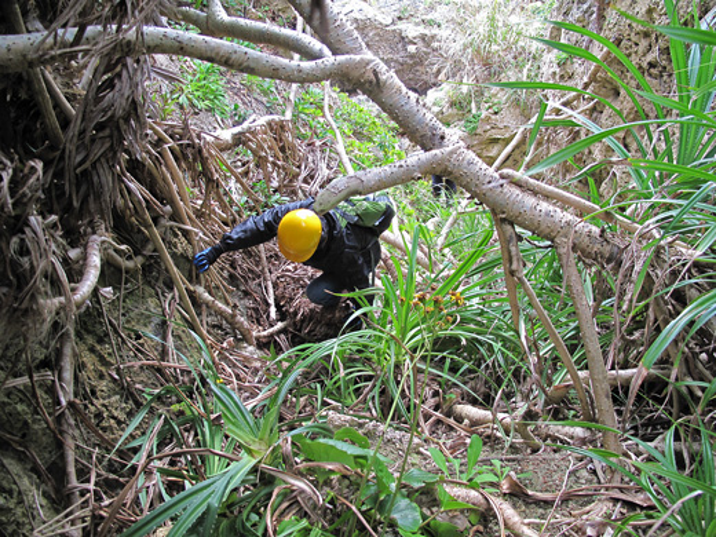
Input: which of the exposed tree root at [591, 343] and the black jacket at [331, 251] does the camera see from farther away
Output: black jacket
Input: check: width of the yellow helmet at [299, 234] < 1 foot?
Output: Yep
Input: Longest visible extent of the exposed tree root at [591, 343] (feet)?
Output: 3
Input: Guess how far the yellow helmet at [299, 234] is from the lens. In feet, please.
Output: 9
